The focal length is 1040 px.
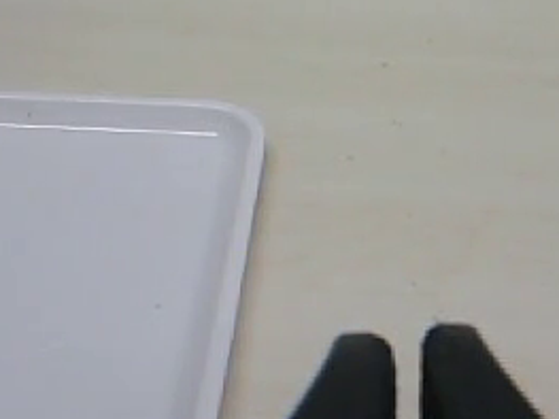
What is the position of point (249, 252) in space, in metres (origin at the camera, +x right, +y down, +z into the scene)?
(-0.012, 0.017, 0.418)

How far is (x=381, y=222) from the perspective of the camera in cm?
43.0

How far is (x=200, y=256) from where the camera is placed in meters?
0.418

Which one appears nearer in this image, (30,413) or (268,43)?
(30,413)

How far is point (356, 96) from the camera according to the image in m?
0.504

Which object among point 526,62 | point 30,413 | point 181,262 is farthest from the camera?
point 526,62

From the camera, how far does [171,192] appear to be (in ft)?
1.474

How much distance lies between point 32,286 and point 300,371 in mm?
110

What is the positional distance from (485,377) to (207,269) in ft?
1.034

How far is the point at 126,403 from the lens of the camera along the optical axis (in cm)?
36.4

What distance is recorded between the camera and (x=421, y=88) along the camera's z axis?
0.508 m

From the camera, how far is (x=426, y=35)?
1.799 feet

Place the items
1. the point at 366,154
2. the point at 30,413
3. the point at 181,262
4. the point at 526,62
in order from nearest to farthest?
the point at 30,413 < the point at 181,262 < the point at 366,154 < the point at 526,62

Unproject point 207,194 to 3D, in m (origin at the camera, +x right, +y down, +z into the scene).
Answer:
(-0.030, -0.006, 0.447)

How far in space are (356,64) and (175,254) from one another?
0.161m

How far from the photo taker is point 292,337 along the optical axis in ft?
1.254

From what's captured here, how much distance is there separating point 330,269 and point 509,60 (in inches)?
7.25

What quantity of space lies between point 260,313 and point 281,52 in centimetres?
18.8

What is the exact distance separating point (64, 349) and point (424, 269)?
0.450 ft

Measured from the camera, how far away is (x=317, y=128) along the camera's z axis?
48.2 centimetres

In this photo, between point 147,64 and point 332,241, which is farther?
point 147,64

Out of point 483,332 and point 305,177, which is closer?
point 483,332

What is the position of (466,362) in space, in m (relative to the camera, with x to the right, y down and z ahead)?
(0.019, 0.015, 0.104)
